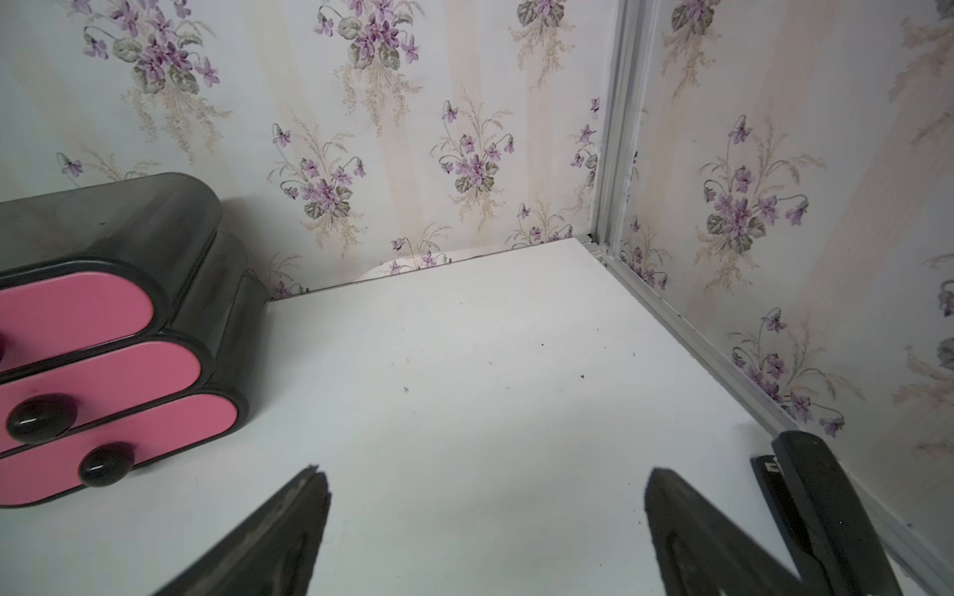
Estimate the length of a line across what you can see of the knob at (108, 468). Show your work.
Actual size ≈ 3.0 cm
Edge pixels: (100, 446), (113, 483)
Size in the image = sqrt((113 - 100)^2 + (483 - 446)^2) = 39 px
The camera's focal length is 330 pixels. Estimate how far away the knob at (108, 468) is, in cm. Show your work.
Depth = focal length * actual size / size in the image = 330 * 3.0 / 39 = 25.4 cm
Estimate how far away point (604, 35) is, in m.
0.470
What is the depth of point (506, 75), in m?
0.469
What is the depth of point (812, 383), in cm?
31.9
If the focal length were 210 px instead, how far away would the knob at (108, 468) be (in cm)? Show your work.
Depth = focal length * actual size / size in the image = 210 * 3.0 / 39 = 16.2 cm
